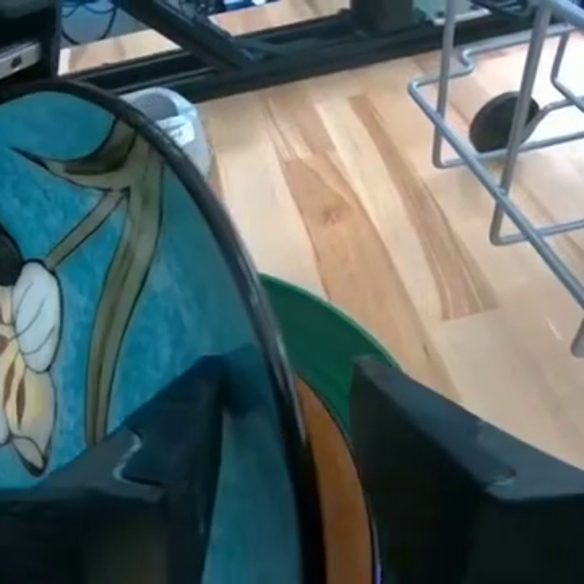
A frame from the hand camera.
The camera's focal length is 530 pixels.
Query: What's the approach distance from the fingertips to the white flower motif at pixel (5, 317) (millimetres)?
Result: Around 68 millimeters.
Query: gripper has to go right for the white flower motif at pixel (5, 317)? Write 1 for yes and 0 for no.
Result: 0
